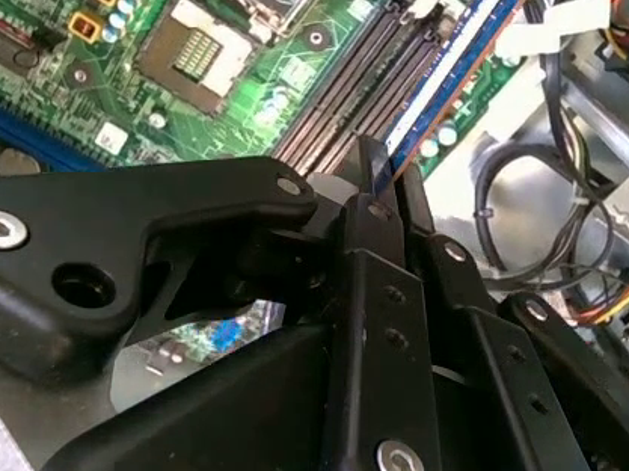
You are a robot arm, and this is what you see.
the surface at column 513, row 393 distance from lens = 81 millimetres
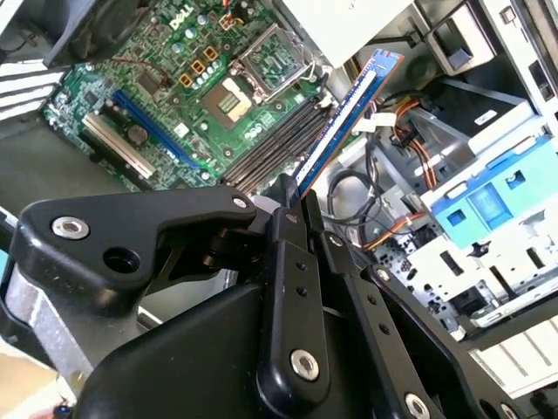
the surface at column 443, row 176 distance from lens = 377 millimetres
